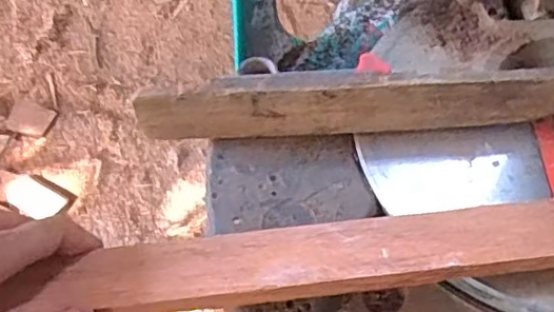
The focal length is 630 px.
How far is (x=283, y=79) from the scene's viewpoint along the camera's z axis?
0.310m

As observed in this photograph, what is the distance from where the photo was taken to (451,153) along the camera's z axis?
32.1 centimetres

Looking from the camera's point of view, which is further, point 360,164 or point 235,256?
point 360,164

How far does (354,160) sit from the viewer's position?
12.75 inches

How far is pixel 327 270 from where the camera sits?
0.263 m

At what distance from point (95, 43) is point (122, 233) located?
0.436 m

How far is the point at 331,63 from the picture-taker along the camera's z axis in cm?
42.6

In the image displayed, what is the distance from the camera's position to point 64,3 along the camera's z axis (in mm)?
1253

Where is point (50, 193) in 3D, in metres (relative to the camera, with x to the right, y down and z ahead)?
(-0.344, 0.057, 0.973)

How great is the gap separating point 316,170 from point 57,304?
0.450 feet

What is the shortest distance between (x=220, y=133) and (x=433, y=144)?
0.367 feet

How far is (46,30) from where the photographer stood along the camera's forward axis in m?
1.209

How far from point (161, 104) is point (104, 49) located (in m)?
0.911

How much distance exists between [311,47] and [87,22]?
2.899 ft

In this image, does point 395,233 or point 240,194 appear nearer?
point 395,233

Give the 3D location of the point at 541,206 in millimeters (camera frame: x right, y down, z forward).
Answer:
(125, 24, 287)

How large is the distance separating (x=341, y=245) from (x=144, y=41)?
0.978 meters

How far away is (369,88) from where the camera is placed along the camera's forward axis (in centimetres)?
30.5

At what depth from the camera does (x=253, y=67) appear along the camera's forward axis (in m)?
0.332

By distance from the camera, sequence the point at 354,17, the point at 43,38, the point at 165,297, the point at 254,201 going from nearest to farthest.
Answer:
the point at 165,297 < the point at 254,201 < the point at 354,17 < the point at 43,38

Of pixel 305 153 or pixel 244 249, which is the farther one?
pixel 305 153

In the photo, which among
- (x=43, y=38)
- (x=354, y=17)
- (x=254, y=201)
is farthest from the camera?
(x=43, y=38)

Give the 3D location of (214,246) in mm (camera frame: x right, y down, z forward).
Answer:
(-28, 41, 282)
